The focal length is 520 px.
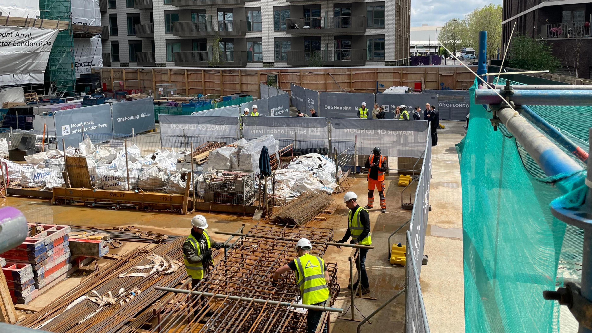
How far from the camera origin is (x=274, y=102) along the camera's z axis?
2862cm

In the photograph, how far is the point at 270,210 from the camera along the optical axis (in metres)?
14.9

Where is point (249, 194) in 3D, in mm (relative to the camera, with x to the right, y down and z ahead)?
(-1377, 818, 15133)

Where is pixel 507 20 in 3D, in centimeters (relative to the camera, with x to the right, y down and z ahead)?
(2527, -1743, 6162)

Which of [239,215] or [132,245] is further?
[239,215]

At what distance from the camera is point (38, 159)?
19.0 meters

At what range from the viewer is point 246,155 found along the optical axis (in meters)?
16.0

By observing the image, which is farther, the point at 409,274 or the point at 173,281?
the point at 173,281

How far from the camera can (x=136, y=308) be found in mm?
9000

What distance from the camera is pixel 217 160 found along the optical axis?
16281mm

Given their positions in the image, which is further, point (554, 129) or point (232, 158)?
point (232, 158)

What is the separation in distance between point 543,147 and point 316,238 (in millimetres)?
9344

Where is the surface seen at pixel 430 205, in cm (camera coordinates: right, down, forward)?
(393, 114, 1504)

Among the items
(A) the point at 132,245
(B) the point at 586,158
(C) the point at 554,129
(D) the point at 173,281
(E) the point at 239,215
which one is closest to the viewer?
(B) the point at 586,158

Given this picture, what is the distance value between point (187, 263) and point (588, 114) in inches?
250

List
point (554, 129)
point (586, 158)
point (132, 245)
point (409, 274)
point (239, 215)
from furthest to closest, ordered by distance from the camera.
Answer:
point (239, 215), point (132, 245), point (409, 274), point (554, 129), point (586, 158)

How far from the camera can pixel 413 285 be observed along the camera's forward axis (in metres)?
5.29

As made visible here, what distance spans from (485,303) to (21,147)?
21.4m

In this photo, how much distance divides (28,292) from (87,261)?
1594 millimetres

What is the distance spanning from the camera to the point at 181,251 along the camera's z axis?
1174 cm

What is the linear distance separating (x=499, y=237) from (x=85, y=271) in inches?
373

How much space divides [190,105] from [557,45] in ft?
101

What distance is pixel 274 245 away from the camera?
33.0 ft
